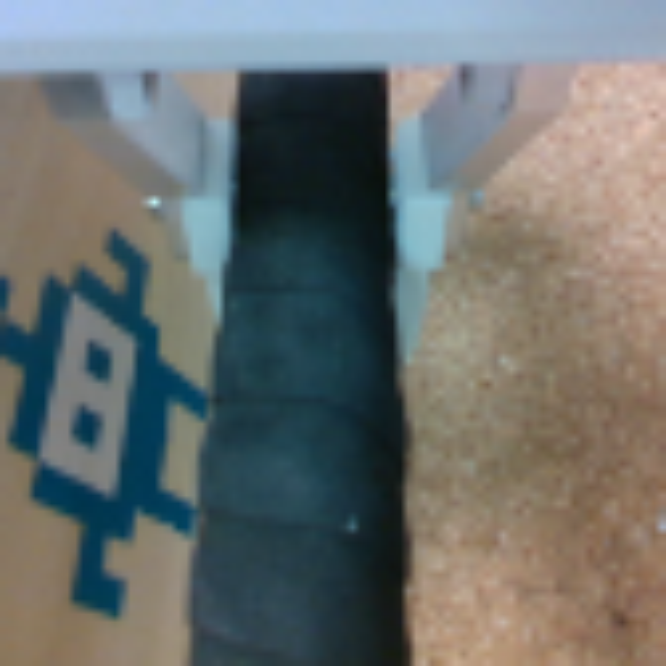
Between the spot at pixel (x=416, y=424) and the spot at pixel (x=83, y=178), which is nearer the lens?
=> The spot at pixel (x=83, y=178) is closer.
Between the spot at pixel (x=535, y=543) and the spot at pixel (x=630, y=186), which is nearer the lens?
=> The spot at pixel (x=535, y=543) is closer.
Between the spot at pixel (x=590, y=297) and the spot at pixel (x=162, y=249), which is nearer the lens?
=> The spot at pixel (x=162, y=249) is closer.
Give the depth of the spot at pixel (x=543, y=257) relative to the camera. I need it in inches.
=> Estimated at 11.5 in.
